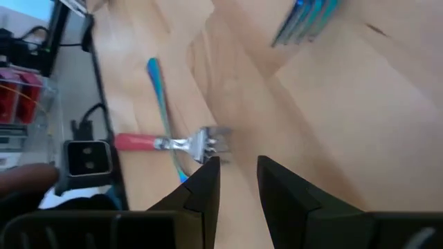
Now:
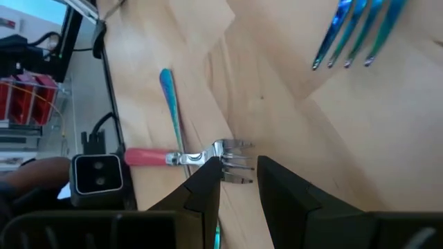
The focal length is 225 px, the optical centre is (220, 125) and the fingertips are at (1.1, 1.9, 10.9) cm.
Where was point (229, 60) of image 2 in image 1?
[209, 48]
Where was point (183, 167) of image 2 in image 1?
[169, 152]
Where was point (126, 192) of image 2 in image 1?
[114, 175]
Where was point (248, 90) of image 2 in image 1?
[224, 73]
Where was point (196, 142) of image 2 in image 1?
[181, 126]
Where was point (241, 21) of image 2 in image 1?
[220, 13]
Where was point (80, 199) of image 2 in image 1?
[71, 181]
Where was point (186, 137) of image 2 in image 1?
[172, 123]
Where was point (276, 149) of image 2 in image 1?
[253, 133]
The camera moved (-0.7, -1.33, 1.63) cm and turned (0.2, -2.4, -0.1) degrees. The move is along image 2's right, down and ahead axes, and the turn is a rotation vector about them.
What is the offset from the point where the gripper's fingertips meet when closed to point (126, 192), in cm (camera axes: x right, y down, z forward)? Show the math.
Same point in image 1: (114, 175)
Lens distortion: small
With the camera's turn undone = (114, 175) rotated by (-0.2, 2.4, 0.1) degrees = (125, 175)
Parallax in y = 175 − 192 = -17 px
Pixels from centre = 175 − 125 = 50 px
Depth = (focal length × move down − pixels from centre × move ahead) ÷ parallax = (225 × (-1.33) − 50 × 1.63) ÷ (-17) = (-299.25 − 81.5) ÷ (-17) = -380.75 ÷ (-17) = 22.4 cm
Right of the camera = (x − centre x) × depth ÷ focal length = (126 − 220) × 22.4 ÷ 225 = -9.4 cm
Down from the camera = (y − centre y) × depth ÷ focal length = (192 − 125) × 22.4 ÷ 225 = 6.7 cm
Offset = (right, down, depth) − fingertips = (-9.4, 6.7, 22.4) − (1.1, 1.9, 10.9) = (-10.5, 4.8, 11.5) cm
Between the fingers? no
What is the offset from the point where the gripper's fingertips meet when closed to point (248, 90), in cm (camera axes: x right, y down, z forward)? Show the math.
Same point in image 1: (224, 73)
Lens distortion: small
With the camera's turn undone = (224, 73) rotated by (-0.2, 2.4, 0.1) degrees = (234, 74)
Parallax in y = 74 − 90 = -16 px
Pixels from centre = 74 − 125 = -51 px
Depth = (focal length × move down − pixels from centre × move ahead) ÷ parallax = (225 × (-1.33) − (-51) × 1.63) ÷ (-16) = (-299.25 − (-83.13)) ÷ (-16) = -216.12 ÷ (-16) = 13.5 cm
Right of the camera = (x − centre x) × depth ÷ focal length = (248 − 220) × 13.5 ÷ 225 = 1.7 cm
Down from the camera = (y − centre y) × depth ÷ focal length = (90 − 125) × 13.5 ÷ 225 = -2.1 cm
Offset = (right, down, depth) − fingertips = (1.7, -2.1, 13.5) − (1.1, 1.9, 10.9) = (0.6, -4.0, 2.6) cm
Between the fingers? no
